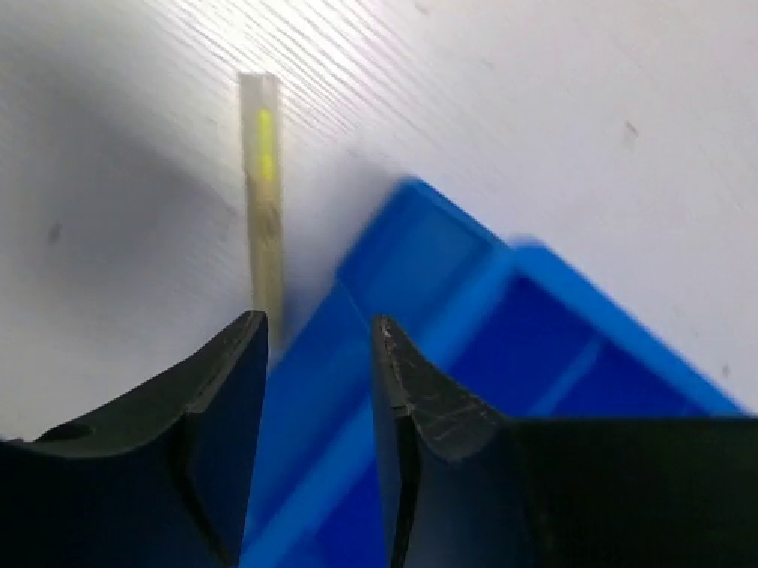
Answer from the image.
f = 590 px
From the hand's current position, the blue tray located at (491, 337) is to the right.
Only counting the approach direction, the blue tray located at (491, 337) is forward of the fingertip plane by 7 cm.
